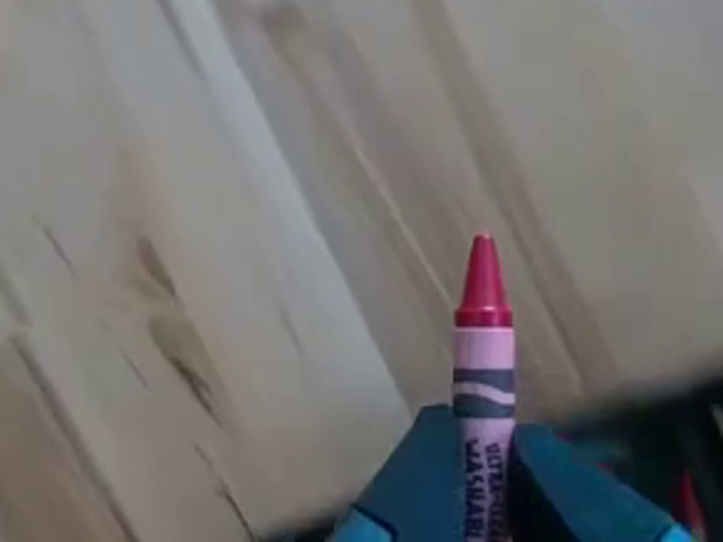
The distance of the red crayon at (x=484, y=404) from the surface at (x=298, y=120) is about 0.129 m.
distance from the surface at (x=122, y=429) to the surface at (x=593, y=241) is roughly 0.141 m
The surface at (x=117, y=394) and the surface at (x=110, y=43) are 0.096 m apart.
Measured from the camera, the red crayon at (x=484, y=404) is 0.101 m away.
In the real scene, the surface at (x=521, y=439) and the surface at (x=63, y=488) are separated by 0.184 m, point to point.
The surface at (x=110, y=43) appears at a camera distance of 0.225 m.
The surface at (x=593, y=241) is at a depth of 0.195 m.
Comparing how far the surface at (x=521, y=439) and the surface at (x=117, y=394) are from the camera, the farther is the surface at (x=117, y=394).
